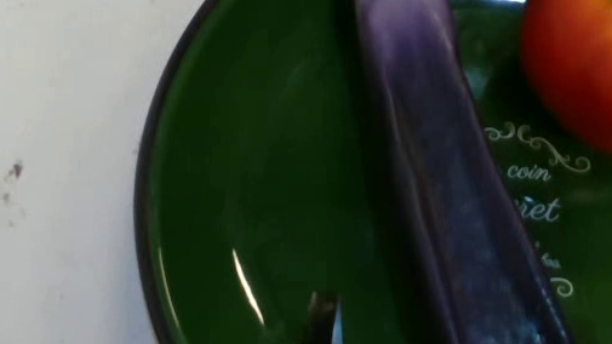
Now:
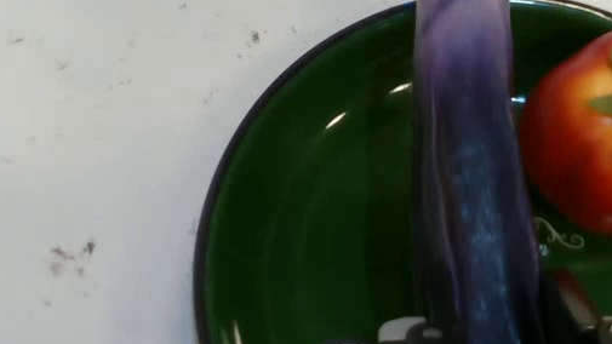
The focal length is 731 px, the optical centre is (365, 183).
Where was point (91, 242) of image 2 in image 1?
[18, 164]
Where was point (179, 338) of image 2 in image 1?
[124, 274]
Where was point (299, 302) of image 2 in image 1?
[262, 233]
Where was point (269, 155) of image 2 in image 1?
[225, 61]
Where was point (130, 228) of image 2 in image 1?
[64, 147]
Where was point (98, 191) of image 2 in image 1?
[26, 105]
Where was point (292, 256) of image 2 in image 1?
[254, 180]
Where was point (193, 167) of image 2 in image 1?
[138, 78]
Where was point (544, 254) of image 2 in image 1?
[545, 179]
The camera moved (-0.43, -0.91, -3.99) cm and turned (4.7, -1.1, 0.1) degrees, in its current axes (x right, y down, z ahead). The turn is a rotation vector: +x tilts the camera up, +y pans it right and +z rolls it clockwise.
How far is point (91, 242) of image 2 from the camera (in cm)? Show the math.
In image 1: (18, 164)
Lens distortion: small
Corrected for the turn = (18, 164) rotated by (-4.7, 1.1, -0.1) degrees = (35, 225)
Parallax in x = 35 − 91 = -56 px
Pixels from centre = 35 − 365 = -330 px
Depth = (focal length × move right − pixels from centre × move ahead) / parallax = (731 × (-0.43) − (-330) × (-3.99)) / (-56) = (-314.33 − 1316.7) / (-56) = -1631.03 / (-56) = 29.1 cm
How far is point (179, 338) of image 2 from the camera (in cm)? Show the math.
In image 1: (124, 274)
Lens distortion: small
Corrected for the turn = (124, 274) rotated by (-4.7, 1.1, -0.1) degrees = (136, 335)
Parallax in x = 136 − 179 = -43 px
Pixels from centre = 136 − 365 = -229 px
Depth = (focal length × move right − pixels from centre × move ahead) / parallax = (731 × (-0.43) − (-229) × (-3.99)) / (-43) = (-314.33 − 913.71) / (-43) = -1228.04 / (-43) = 28.6 cm
